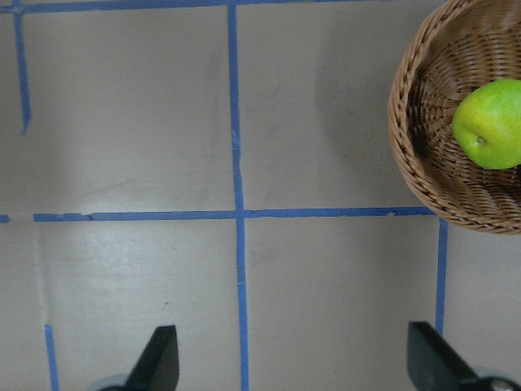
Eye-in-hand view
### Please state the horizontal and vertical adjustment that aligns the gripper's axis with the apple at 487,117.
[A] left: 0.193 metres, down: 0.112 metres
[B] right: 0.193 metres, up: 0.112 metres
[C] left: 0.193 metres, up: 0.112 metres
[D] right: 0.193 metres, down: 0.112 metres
B

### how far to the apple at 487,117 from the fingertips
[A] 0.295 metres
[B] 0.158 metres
A

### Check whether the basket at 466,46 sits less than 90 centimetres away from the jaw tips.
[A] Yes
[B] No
A

